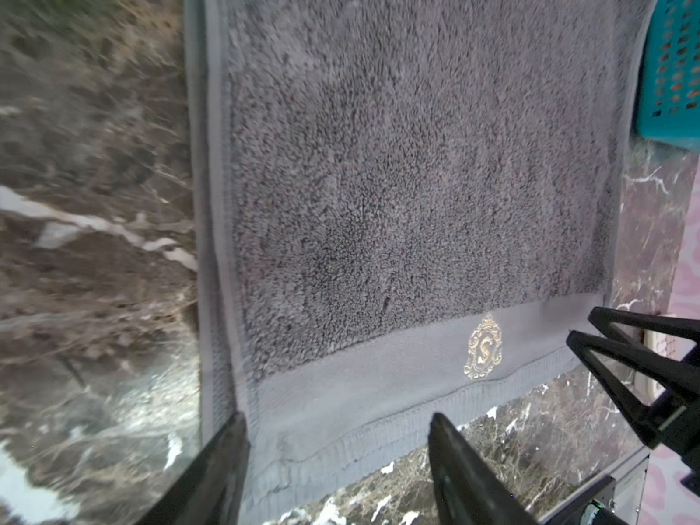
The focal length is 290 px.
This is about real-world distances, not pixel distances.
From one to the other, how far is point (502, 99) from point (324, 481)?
0.262 meters

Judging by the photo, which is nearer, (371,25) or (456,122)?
(371,25)

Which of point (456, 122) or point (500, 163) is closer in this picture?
point (456, 122)

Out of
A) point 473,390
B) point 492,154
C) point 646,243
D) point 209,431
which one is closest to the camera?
point 209,431

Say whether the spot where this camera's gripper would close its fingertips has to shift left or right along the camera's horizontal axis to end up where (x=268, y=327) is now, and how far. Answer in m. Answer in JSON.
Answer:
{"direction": "left", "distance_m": 0.035}

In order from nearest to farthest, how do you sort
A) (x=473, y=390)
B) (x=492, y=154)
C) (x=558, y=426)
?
1. (x=492, y=154)
2. (x=473, y=390)
3. (x=558, y=426)

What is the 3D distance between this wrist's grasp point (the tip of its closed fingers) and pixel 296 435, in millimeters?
79

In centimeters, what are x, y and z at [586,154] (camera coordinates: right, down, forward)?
(23.2, -9.9, 30.1)

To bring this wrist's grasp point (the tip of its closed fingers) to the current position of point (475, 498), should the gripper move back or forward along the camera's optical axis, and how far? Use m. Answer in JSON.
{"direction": "back", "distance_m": 0.030}

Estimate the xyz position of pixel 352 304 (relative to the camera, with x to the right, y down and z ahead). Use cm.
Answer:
(0.1, 2.1, 15.9)

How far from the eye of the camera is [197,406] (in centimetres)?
13.6

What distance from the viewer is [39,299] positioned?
10.2cm

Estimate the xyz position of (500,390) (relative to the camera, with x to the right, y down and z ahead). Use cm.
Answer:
(13.4, 10.8, 27.1)

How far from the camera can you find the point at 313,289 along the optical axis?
15.0cm

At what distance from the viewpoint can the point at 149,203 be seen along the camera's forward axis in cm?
11.6

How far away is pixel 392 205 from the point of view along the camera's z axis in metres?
0.162

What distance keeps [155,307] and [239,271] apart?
37 millimetres

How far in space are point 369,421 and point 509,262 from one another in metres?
0.150

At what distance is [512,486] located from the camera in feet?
1.046

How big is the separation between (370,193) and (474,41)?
0.403 feet

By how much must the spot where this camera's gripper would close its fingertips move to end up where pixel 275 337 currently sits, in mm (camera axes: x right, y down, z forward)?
(-32, -16, 53)

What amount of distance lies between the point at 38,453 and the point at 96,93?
0.425 ft

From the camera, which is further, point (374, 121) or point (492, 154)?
point (492, 154)

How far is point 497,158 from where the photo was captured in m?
0.208

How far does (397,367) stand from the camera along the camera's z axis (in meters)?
0.189

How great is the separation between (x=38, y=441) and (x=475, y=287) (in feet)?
0.774

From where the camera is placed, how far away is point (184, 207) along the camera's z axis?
0.403 ft
